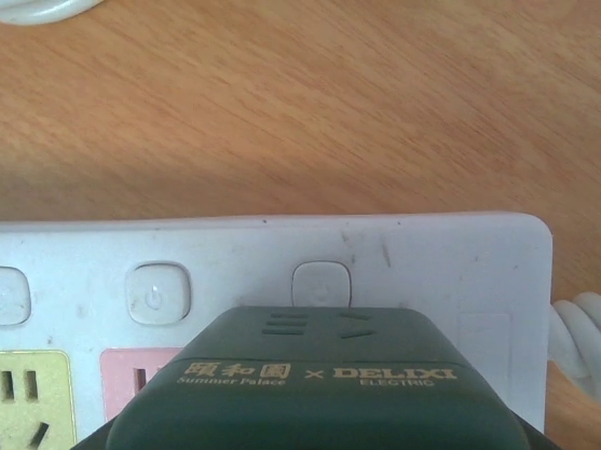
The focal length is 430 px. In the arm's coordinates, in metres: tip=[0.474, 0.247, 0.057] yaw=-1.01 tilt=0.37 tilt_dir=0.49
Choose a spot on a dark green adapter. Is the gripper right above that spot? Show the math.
Dark green adapter: pixel (295, 412)
Where the gripper would land: (316, 346)
Offset right in the picture ≈ -0.005 m
Offset up in the picture ≈ 0.017 m (measured parallel to the ground, though from here the point appears below the landing spot)
Picture right, in the arm's axes = (cos(yaw), sin(yaw)) = (cos(-1.01), sin(-1.01)) = (0.532, -0.847)
Picture up, in the arm's axes = (-sin(yaw), cos(yaw)) = (0.847, 0.532)
Move = offset right * picture right + offset up * picture up = -0.005 * (0.532, -0.847) + 0.017 * (0.847, 0.532) = (0.012, 0.013) m
Target = tip + move = (0.474, 0.247) + (0.012, 0.013) = (0.486, 0.260) m
Distance to move = sqrt(0.012^2 + 0.013^2) = 0.018 m
Lined up (within 0.02 m)? 0.018 < 0.02, so yes
